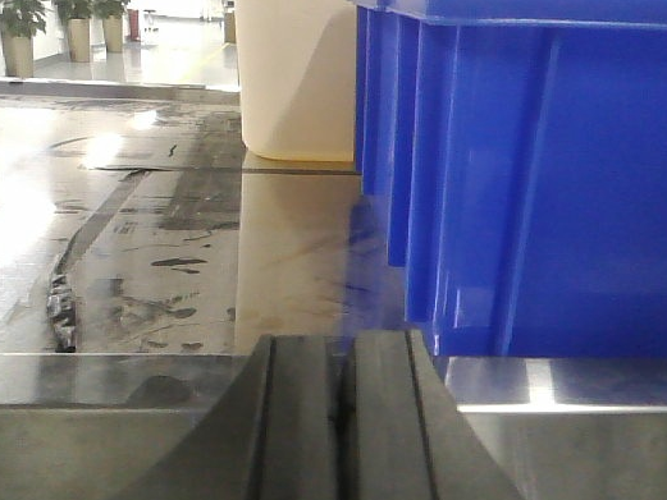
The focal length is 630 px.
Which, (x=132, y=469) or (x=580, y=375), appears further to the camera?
(x=580, y=375)

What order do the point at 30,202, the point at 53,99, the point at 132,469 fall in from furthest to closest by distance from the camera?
the point at 53,99 > the point at 30,202 > the point at 132,469

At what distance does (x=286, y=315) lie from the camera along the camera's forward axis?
34.0 cm

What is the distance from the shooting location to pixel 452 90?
0.803 feet

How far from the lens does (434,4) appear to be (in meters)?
0.216

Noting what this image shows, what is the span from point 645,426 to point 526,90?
0.447 feet

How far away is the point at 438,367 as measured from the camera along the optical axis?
265 mm

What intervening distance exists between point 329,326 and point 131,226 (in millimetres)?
193

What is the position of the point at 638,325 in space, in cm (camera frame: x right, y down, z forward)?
(13.4, 3.3, 28.3)

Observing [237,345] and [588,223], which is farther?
[237,345]

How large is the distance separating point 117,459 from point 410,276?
0.469ft

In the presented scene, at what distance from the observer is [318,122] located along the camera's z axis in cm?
60.0

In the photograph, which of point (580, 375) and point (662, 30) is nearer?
point (662, 30)

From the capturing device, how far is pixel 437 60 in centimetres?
25.5

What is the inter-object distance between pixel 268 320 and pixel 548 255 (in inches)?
5.74

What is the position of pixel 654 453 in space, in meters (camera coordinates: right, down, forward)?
(0.124, 0.078, 0.251)

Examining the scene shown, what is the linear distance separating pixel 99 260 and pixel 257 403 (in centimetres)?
33.2

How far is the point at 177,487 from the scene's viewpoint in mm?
72

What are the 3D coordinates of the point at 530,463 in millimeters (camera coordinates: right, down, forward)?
(76, 82, 250)

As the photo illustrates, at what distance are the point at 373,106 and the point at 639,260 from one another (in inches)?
9.31

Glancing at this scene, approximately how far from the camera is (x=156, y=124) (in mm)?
750

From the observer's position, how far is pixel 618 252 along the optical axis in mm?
268

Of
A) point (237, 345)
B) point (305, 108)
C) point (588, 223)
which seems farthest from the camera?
point (305, 108)
